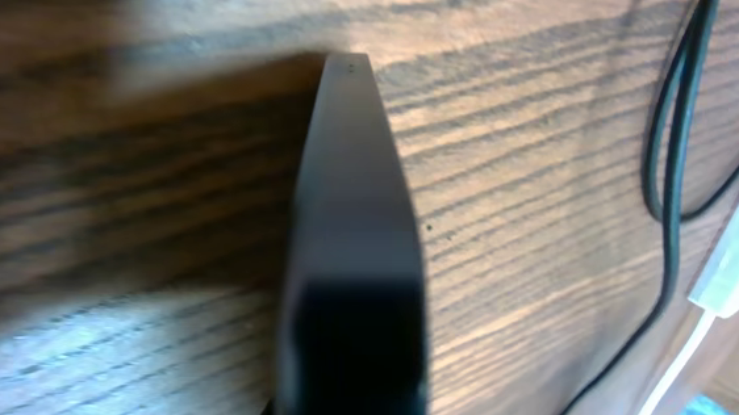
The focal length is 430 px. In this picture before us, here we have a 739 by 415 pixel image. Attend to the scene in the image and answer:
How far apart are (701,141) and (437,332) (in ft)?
0.570

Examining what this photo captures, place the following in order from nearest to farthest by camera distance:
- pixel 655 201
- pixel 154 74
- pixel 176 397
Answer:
1. pixel 154 74
2. pixel 176 397
3. pixel 655 201

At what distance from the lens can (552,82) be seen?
0.129 meters

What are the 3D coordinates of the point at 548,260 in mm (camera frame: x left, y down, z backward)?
(-74, 22, -179)

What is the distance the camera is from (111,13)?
6.1 centimetres

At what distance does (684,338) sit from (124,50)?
19.81 inches

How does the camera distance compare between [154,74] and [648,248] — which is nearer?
[154,74]

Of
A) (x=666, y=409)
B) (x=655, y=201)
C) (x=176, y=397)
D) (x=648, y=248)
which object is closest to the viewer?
(x=176, y=397)

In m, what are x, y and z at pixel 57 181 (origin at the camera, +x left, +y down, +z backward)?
(0.050, -0.004, -0.066)

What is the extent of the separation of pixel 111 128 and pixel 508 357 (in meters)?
0.188

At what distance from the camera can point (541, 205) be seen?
0.510 ft

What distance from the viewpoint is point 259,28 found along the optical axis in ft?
0.243

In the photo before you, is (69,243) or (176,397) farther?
(176,397)

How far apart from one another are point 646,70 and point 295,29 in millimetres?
138

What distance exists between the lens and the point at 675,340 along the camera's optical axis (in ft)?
1.302

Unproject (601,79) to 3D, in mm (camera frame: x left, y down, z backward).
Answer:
(-76, -42, -143)

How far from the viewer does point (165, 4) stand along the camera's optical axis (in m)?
0.065

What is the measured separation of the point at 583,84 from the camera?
0.138 metres

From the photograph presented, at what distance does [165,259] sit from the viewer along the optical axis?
82mm

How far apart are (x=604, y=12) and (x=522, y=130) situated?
0.042m

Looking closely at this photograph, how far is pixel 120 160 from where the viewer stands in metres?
0.070

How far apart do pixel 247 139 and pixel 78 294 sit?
0.042m

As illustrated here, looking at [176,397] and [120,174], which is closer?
[120,174]
